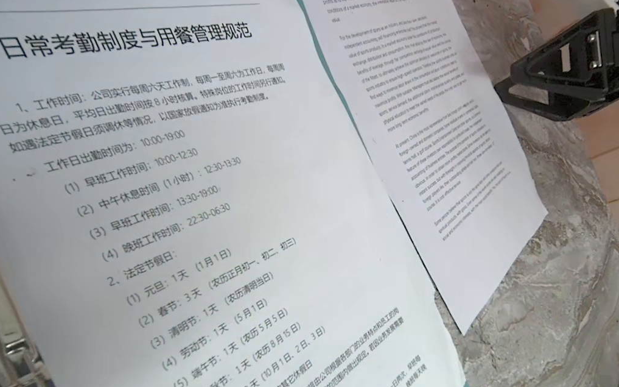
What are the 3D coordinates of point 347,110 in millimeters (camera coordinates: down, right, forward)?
(-52, 29, 293)

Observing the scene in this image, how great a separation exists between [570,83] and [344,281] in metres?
0.275

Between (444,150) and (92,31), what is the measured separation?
0.820 ft

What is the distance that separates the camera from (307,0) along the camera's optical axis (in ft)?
0.999

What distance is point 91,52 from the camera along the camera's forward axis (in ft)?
0.691

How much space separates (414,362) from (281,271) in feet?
0.353

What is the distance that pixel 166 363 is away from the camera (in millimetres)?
181

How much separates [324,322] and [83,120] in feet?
0.474

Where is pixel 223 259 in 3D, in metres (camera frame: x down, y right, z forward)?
(0.032, -0.040, 0.209)

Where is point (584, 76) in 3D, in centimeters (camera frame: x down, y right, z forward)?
(-9.6, 24.2, 33.7)

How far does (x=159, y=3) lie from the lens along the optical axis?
237 mm

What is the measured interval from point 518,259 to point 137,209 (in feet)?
1.058

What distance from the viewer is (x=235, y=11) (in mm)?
262

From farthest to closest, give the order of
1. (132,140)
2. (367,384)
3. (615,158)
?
(615,158)
(367,384)
(132,140)

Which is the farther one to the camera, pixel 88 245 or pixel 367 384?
pixel 367 384

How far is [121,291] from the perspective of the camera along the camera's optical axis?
0.183 m

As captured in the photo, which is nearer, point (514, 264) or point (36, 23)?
point (36, 23)

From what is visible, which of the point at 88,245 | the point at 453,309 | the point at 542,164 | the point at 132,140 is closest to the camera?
the point at 88,245

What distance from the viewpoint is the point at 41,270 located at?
172mm

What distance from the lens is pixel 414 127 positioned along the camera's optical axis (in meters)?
0.331

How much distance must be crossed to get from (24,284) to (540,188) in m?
0.446

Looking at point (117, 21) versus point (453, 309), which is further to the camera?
point (453, 309)

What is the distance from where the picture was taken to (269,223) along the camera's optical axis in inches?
9.03
